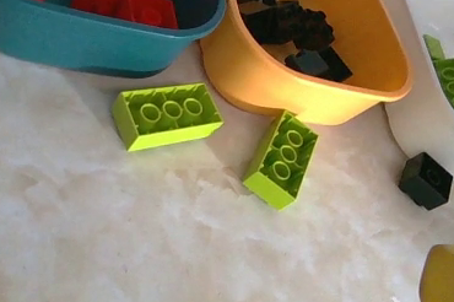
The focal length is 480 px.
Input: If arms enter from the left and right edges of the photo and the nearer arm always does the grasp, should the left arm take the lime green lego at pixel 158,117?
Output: yes
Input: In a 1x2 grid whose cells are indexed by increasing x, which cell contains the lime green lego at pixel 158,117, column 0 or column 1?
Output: column 0
